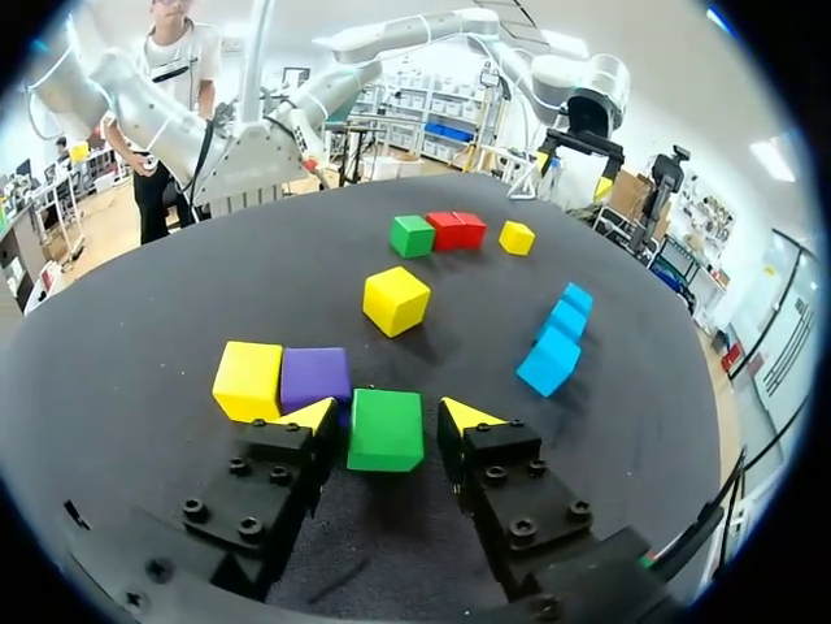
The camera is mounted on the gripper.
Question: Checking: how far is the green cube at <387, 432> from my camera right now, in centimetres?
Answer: Estimated at 10.0 cm.

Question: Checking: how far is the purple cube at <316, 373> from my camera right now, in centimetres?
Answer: Estimated at 11.4 cm.

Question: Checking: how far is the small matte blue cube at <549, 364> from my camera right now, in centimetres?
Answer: Estimated at 15.2 cm.

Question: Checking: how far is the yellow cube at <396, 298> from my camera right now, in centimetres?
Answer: Estimated at 16.3 cm.

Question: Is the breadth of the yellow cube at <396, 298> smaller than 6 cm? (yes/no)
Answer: Yes.

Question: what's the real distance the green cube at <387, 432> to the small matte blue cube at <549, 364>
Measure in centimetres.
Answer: roughly 11.4 cm

